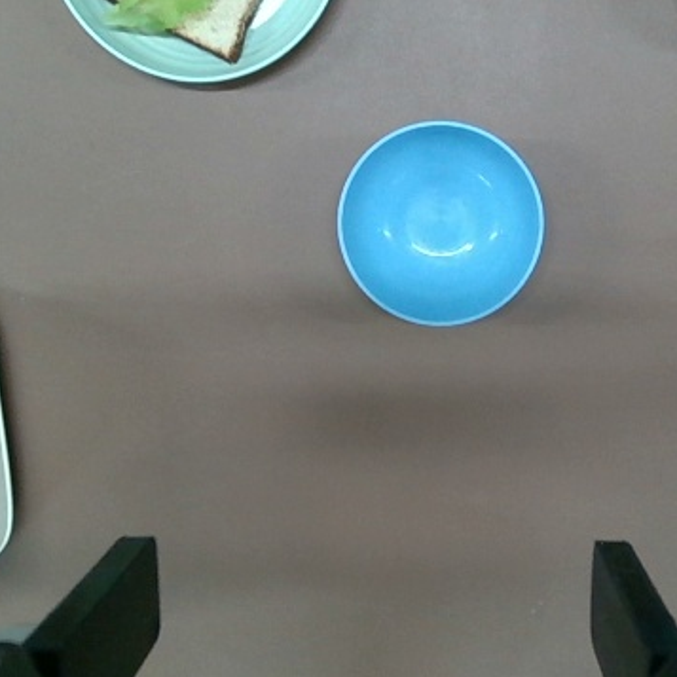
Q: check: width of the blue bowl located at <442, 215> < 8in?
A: Yes.
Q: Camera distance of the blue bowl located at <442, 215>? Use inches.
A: 20.9in.
